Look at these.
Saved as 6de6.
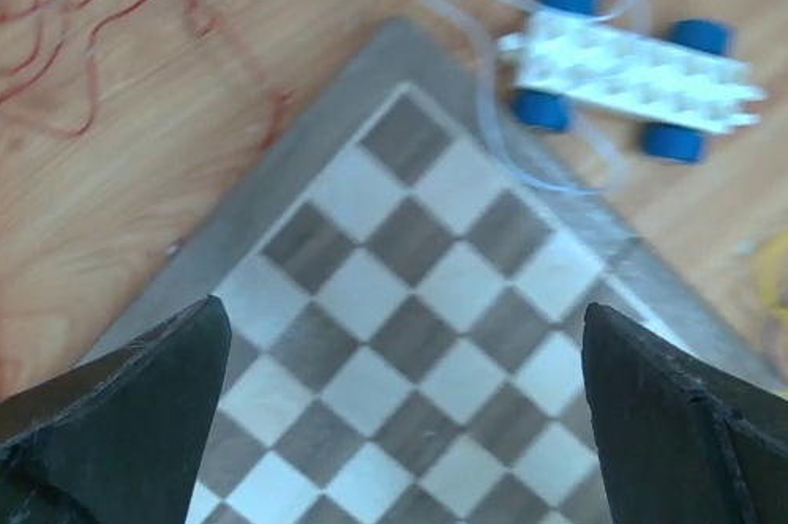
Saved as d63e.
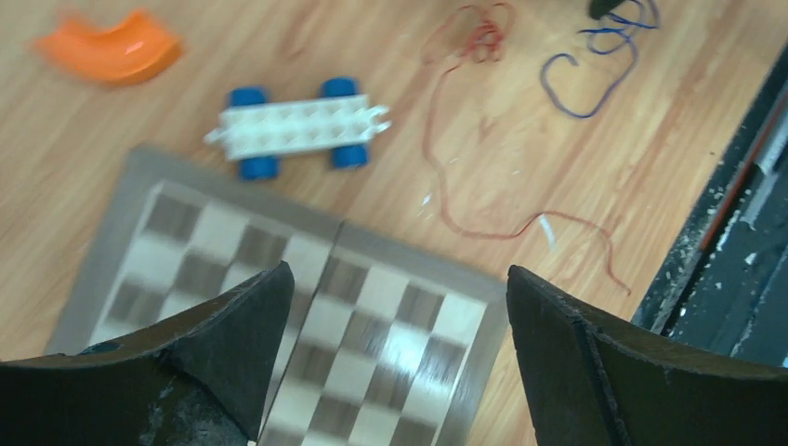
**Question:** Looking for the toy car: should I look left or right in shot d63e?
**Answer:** left

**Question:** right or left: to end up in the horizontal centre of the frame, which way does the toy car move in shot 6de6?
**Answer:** left

